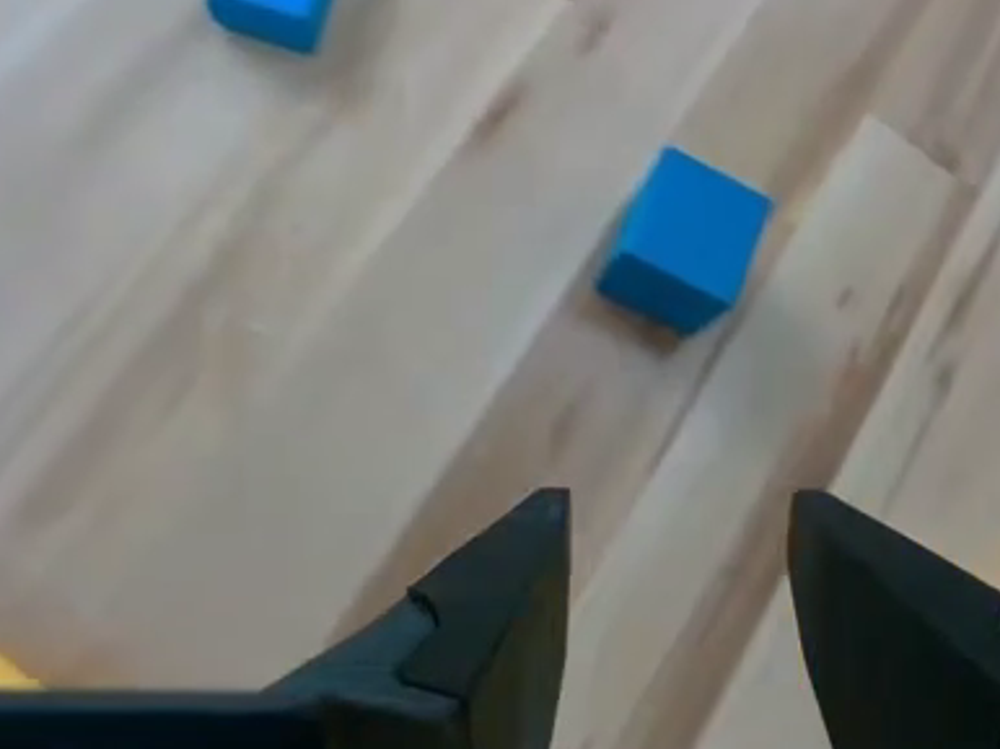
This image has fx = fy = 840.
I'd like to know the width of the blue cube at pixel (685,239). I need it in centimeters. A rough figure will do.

3cm

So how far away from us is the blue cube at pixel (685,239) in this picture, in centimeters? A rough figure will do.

20cm

